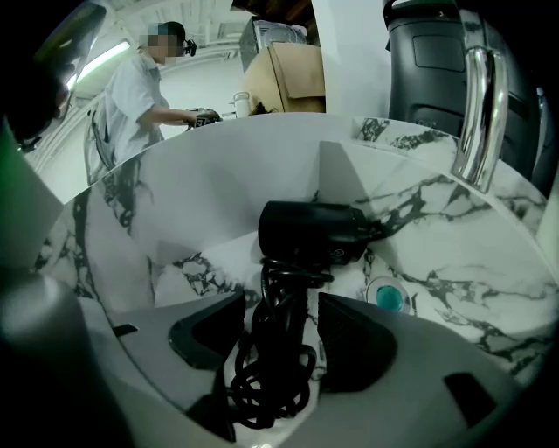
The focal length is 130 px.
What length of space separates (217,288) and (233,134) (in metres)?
0.19

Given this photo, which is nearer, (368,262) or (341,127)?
(368,262)

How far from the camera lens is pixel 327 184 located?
0.688ft

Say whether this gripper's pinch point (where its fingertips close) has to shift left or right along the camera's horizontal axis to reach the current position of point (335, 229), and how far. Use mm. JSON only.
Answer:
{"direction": "right", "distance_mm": 61}

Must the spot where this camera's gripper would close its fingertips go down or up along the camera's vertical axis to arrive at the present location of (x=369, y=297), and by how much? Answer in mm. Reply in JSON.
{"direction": "down", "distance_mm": 27}

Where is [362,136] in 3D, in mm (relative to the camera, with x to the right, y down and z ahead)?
(144, -158, 182)

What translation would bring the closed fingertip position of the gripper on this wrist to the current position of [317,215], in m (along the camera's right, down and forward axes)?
(0.045, -0.065, 0.026)

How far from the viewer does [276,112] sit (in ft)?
1.56

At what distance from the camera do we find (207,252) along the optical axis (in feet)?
0.64

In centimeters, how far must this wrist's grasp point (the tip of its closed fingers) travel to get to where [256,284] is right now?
5.3

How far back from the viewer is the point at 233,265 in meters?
0.18

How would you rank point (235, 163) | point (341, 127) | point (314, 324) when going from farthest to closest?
point (341, 127)
point (235, 163)
point (314, 324)

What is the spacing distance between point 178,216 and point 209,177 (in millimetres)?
68

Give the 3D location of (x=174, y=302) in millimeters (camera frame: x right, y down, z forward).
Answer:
(-142, 100, 132)

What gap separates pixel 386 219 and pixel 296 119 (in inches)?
6.94

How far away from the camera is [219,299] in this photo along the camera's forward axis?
0.231 feet

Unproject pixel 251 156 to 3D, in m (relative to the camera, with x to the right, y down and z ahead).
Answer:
(-0.038, -0.091, 0.155)

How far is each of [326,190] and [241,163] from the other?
146 millimetres

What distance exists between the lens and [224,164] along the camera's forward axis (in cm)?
14.6

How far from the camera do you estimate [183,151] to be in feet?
0.38

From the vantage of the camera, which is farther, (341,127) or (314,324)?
(341,127)

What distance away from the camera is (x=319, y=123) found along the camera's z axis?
0.546 feet

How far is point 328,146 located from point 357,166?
0.06 metres

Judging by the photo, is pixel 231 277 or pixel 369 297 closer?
pixel 369 297

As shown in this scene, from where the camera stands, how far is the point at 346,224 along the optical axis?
124 millimetres

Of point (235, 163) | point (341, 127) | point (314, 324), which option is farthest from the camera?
point (341, 127)

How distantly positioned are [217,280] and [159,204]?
0.12 meters
